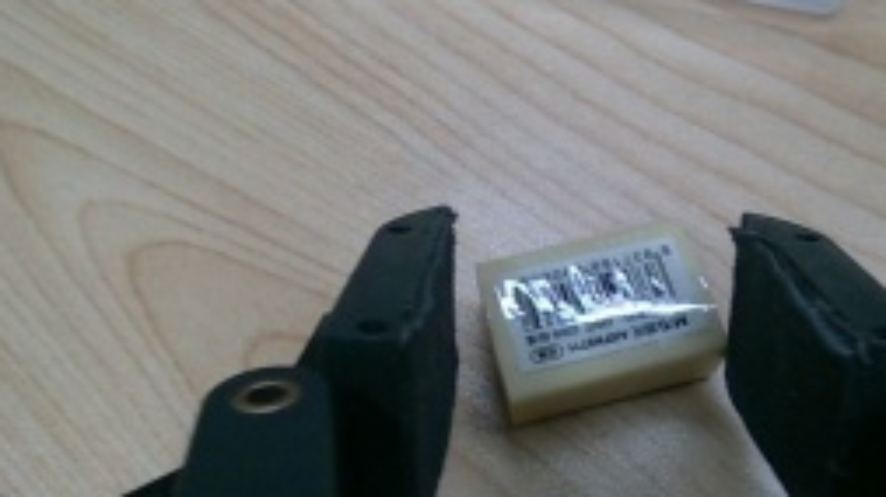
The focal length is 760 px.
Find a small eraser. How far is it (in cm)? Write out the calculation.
Position in the image: (600, 309)
Edge pixels: (496, 344), (707, 296)
Size in pixels = sqrt((707 - 496)**2 + (344 - 296)**2) = 216 px
Real size ~ 3.1 cm
Depth = focal length * real size / size in pixels = 760 * 3.1 / 216 = 10.9 cm
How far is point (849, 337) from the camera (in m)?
0.070
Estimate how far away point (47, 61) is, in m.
0.155
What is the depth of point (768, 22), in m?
0.155
